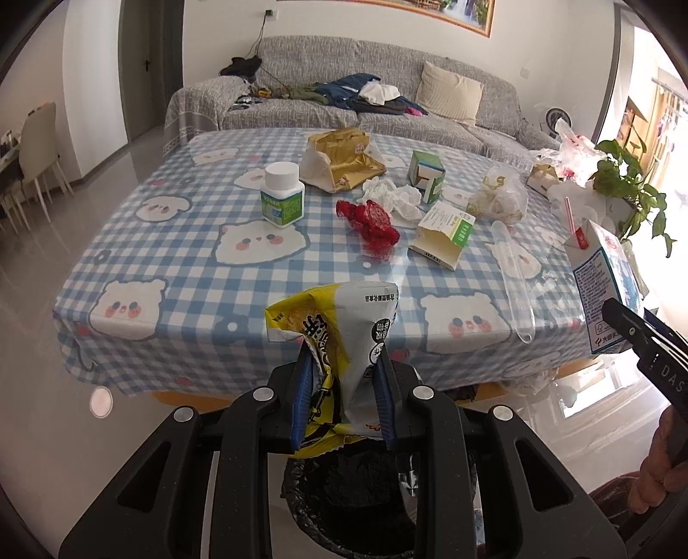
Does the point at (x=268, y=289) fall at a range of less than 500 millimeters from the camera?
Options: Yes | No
Yes
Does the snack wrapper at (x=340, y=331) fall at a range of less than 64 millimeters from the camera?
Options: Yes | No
No
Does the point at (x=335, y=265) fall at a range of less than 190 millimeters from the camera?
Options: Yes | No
No
